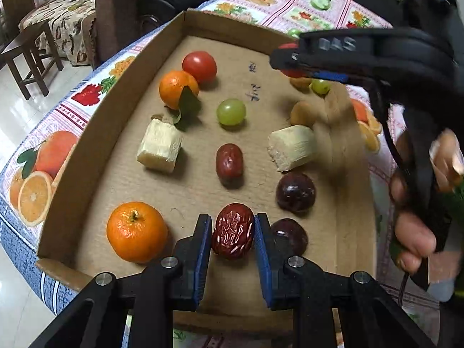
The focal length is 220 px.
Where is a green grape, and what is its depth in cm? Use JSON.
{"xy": [231, 110], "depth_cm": 17.5}
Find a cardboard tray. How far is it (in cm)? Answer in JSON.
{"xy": [92, 129], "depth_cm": 12.9}
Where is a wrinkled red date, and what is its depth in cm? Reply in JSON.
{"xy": [232, 235], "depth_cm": 11.1}
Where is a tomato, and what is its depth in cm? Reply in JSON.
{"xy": [200, 65], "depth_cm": 18.7}
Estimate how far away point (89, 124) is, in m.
0.124
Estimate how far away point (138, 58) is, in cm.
16.7
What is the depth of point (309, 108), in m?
0.194
